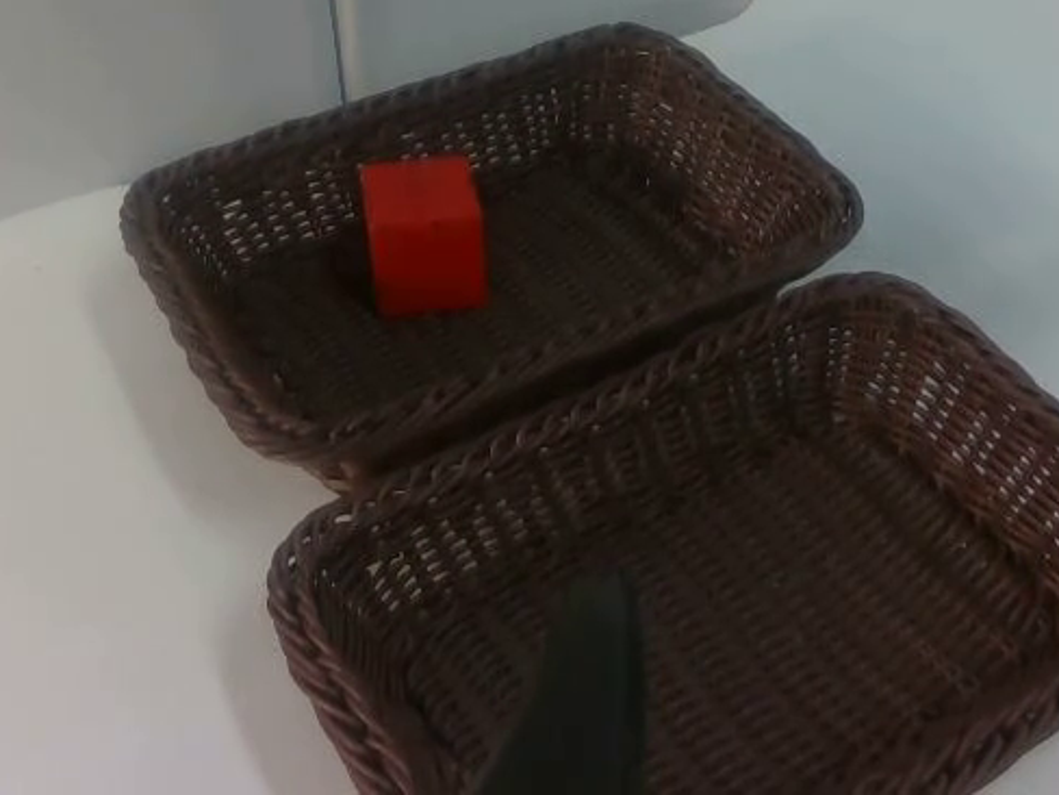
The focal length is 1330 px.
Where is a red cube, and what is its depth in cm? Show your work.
Position in the image: (424, 209)
Endpoints: (416, 160), (435, 309)
Apparent size = √((435 - 416)² + (309 - 160)²) = 150 px
Real size ≈ 6.7 cm
Distance from the camera = focal length × real size / apparent size = 1330 × 6.7 / 150 = 59.4 cm
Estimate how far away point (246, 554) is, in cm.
53.1
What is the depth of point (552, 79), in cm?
66.6
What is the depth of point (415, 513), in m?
0.480
